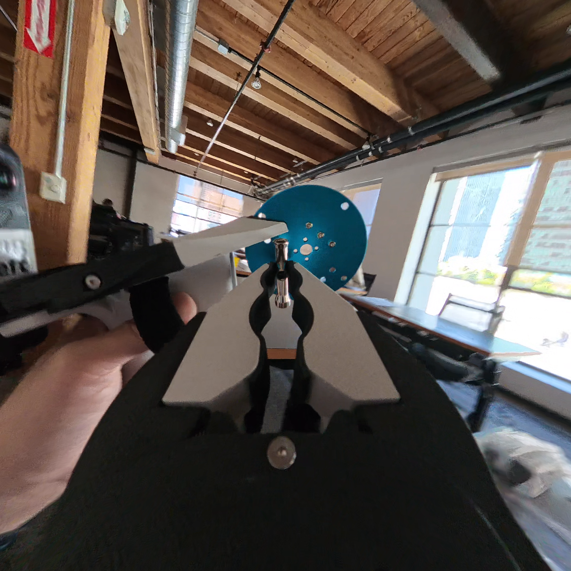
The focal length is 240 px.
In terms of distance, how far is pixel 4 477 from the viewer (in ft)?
0.342

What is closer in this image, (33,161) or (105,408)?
(105,408)

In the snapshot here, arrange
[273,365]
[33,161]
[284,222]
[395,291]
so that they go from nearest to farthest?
[284,222] < [273,365] < [33,161] < [395,291]

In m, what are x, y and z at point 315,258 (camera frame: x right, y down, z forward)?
(0.020, -0.018, 0.160)

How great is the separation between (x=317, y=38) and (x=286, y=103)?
125.2 cm

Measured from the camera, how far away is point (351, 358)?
2.98 inches

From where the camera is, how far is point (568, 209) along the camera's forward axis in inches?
103.67

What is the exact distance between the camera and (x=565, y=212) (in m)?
2.651

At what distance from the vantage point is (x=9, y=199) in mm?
135

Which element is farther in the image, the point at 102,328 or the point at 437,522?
the point at 102,328

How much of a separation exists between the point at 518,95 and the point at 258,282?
12.154ft

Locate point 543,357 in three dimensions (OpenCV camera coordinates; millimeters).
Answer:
(2879, 808, 2674)

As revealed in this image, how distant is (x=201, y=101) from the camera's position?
13.743ft

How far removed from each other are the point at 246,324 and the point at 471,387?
3527 mm

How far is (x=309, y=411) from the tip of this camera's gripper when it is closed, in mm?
831

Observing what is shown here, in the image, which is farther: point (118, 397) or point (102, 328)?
point (102, 328)

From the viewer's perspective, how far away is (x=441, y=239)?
3.822 metres

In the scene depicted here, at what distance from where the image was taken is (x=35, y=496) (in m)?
0.112

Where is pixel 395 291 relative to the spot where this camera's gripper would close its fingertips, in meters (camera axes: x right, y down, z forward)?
(1.843, 0.115, 3.850)

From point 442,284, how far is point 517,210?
49.53 inches

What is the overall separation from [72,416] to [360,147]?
4.846 m

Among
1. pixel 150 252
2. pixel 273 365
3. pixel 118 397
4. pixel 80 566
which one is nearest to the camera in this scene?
pixel 80 566

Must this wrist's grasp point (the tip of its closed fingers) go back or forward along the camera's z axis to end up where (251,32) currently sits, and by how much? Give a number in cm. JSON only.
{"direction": "forward", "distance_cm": 262.5}

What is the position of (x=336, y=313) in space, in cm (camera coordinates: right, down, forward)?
(2.0, 1.1, 9.4)

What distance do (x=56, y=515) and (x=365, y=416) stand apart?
0.066 meters

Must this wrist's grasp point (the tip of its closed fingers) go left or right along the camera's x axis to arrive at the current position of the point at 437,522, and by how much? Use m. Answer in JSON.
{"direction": "right", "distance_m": 0.028}

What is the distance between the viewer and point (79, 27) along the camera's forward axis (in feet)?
3.899
